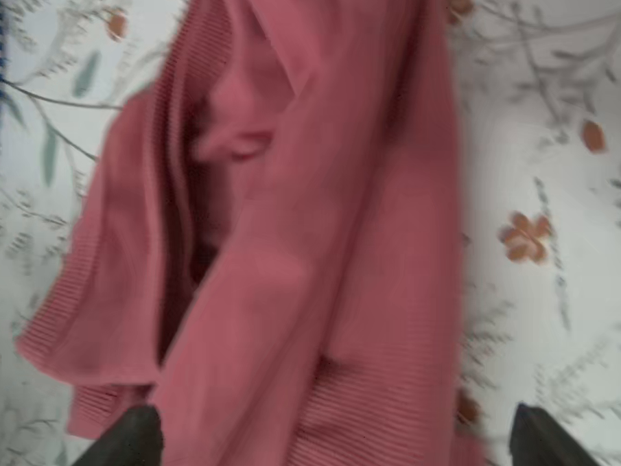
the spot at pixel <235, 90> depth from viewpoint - 0.185 m
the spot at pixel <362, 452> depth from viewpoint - 0.149 m
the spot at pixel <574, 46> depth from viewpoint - 0.141 m
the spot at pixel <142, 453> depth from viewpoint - 0.096 m
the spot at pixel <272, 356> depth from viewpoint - 0.151 m
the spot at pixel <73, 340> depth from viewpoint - 0.208 m
